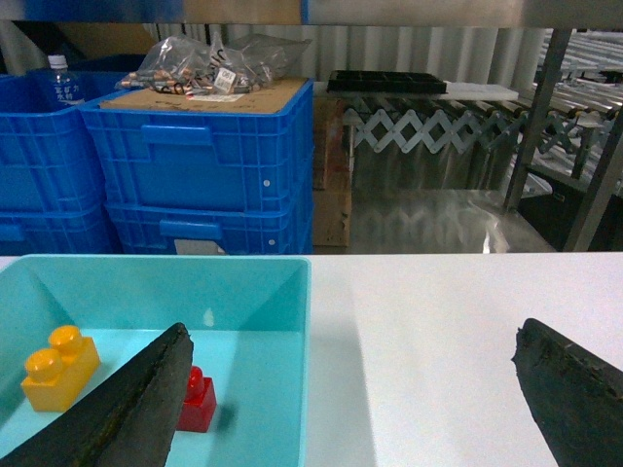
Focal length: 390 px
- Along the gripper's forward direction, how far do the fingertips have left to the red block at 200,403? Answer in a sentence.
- In the pointing direction, the distance still to close between the jaws and the red block at 200,403 is 13.8 centimeters.
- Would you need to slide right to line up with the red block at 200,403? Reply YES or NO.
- NO
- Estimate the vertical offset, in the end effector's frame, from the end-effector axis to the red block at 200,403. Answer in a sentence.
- The TCP, moving up or down in gripper coordinates to center on the red block at 200,403, needs to go 21.1 centimeters down.
